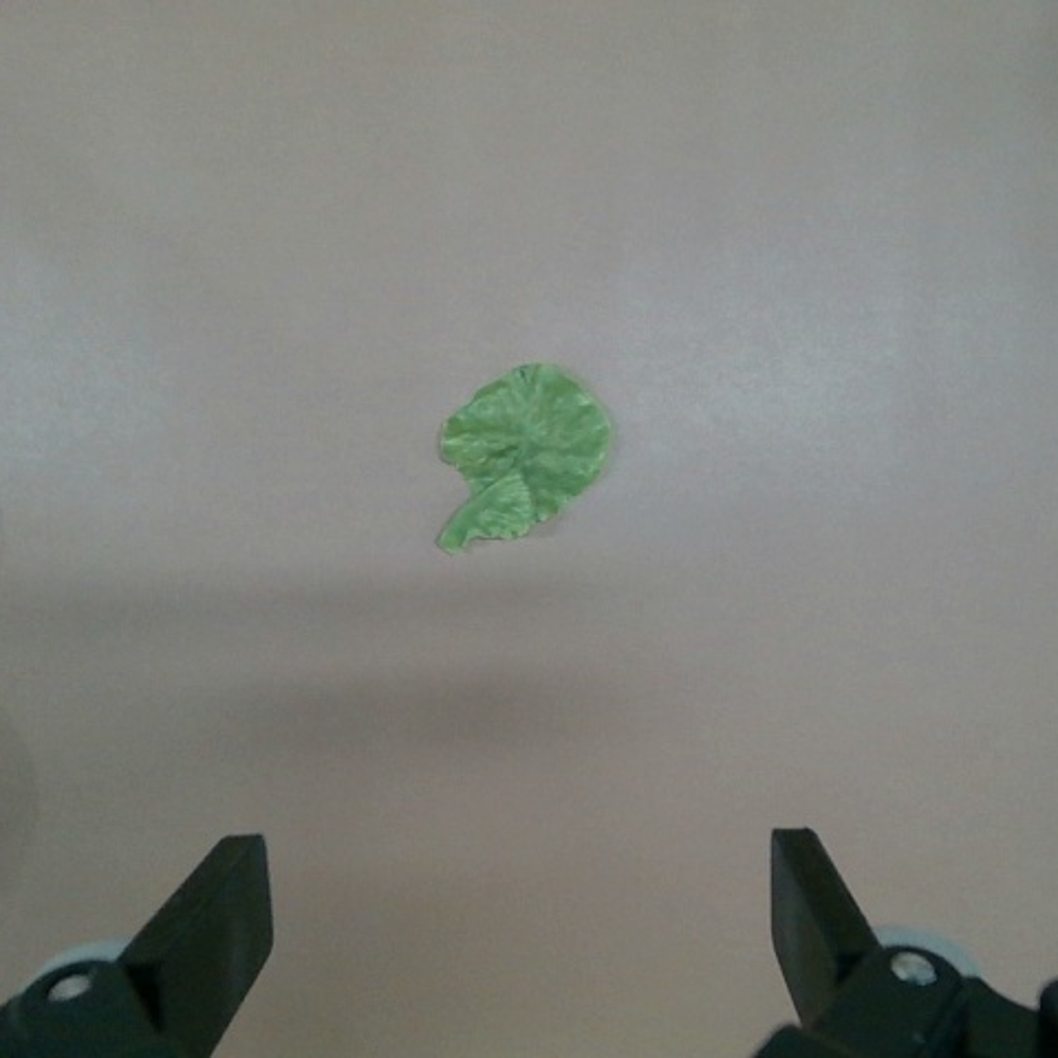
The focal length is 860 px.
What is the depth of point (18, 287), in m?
0.609
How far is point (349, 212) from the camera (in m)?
0.595
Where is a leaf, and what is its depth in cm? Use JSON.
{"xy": [532, 439], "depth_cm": 60.0}
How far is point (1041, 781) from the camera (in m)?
0.607
